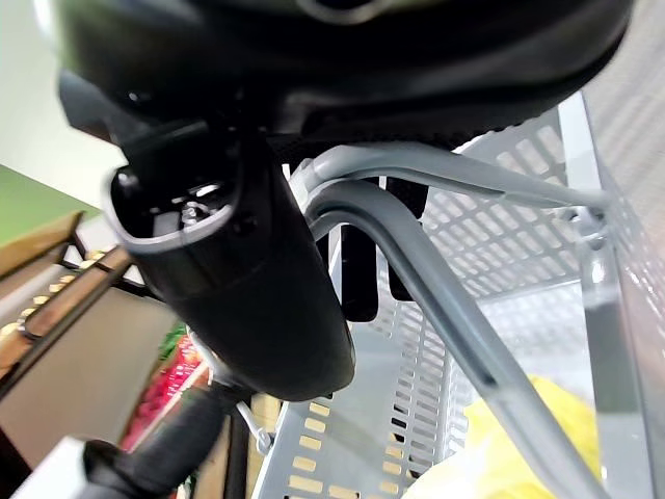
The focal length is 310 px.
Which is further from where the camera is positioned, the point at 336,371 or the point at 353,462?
the point at 353,462

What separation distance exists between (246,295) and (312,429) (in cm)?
26.0

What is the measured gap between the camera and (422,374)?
0.358m

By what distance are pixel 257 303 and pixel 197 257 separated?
1.5 centimetres

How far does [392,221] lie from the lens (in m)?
0.074

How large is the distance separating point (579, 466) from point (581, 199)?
0.108 meters

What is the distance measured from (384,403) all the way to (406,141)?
31.2 cm

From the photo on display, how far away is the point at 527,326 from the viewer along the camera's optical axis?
0.324 m

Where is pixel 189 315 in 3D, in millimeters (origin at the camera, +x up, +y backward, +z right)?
(-11, -63, -28)

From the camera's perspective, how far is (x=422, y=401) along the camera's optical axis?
346 mm

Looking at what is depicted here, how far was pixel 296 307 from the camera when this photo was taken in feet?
0.220

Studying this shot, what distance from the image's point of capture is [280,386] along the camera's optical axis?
0.269 ft

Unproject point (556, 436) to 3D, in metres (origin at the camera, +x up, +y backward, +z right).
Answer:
(-0.044, -0.079, 0.057)

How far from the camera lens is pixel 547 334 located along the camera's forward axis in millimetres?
305

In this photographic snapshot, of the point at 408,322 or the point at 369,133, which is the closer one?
the point at 369,133

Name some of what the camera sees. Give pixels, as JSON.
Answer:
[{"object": "handles", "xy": [437, 303]}]

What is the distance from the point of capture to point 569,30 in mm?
43

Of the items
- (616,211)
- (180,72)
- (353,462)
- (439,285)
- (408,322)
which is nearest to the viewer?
(180,72)
